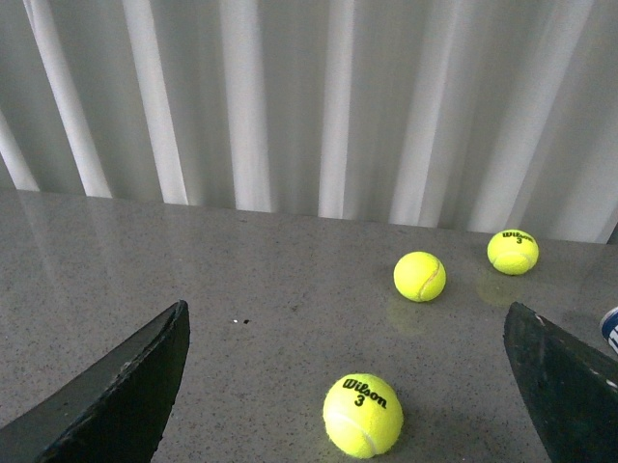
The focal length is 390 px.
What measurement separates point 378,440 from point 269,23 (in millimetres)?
541

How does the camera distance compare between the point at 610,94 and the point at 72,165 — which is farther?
the point at 72,165

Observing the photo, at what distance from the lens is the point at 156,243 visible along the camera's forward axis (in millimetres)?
626

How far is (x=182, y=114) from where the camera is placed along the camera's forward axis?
2.108 feet

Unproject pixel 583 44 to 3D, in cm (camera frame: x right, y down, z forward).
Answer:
(37.1, -25.9, 51.5)

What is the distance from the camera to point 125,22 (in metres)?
0.58

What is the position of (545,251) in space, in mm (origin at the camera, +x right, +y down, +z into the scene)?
(402, 24, 649)

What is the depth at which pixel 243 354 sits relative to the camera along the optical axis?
0.43 m

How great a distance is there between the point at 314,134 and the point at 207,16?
235 millimetres

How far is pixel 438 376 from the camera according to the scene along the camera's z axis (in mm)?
417

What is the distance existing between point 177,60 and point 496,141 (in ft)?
1.71

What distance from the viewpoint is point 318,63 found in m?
0.58

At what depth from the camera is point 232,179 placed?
0.71m

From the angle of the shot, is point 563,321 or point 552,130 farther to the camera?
point 552,130

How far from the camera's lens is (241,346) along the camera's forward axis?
44.4 centimetres

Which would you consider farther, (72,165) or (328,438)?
(72,165)

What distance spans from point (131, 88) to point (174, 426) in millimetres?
541

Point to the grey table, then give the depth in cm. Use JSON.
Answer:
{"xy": [116, 261], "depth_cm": 57.8}
